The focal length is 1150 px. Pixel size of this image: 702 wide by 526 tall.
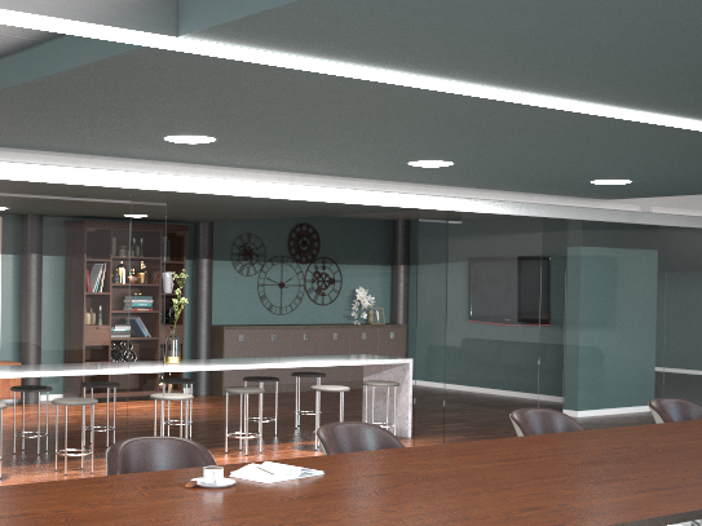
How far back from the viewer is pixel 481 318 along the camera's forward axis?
27.3ft

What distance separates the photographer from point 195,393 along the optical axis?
1344 centimetres

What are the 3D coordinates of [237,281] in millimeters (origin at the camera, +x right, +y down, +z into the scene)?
(-1401, 223, 14054)

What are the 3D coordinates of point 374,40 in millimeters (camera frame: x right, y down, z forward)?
(61, -611, 3202)

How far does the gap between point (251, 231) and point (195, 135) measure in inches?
353

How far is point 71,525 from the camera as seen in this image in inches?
117

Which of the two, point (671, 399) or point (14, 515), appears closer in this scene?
point (14, 515)

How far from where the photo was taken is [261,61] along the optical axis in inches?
135

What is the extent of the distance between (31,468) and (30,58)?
290cm

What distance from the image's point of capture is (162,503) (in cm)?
331

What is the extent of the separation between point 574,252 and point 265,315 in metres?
6.06

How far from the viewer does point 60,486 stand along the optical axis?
11.5 ft

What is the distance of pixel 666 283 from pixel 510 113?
5.64m

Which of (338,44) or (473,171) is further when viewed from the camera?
(473,171)

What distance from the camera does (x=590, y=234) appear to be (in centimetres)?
913

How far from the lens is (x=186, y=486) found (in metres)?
3.56

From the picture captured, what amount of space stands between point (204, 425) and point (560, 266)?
12.2ft

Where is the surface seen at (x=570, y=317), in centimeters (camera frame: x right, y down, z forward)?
(167, 42, 898)

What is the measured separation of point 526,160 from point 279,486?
3.14m

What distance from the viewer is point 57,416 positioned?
6.14 meters

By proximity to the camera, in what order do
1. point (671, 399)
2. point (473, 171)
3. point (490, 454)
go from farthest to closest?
point (473, 171) → point (671, 399) → point (490, 454)

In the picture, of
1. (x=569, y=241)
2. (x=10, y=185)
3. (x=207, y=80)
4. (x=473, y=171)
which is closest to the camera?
(x=207, y=80)
